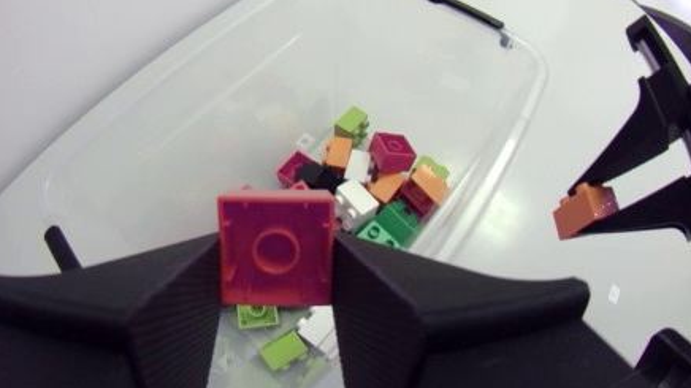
> What distance separates point 7,214 from the camera? Use a full sentence.
Point 7,214 has a depth from the camera of 31.5 centimeters.
> How far away does point 263,194 sit from the point where this was shot? Use a full sentence.
Point 263,194 has a depth from the camera of 10.0 centimeters.
> what is distance of point 270,65 to the camera
Use a full sentence.
Point 270,65 appears at a camera distance of 24.9 centimeters.
> Determine whether point 517,252 is positioned farther from the camera than point 450,73. True or false?
True.
> I'd like the distance from the camera to point 51,124. Use a full sentence.
Relative to the camera, point 51,124 sits at a depth of 36.0 centimeters.
> I need to know: is point 343,38 over 60 centimeters from the camera? True or false?
False.
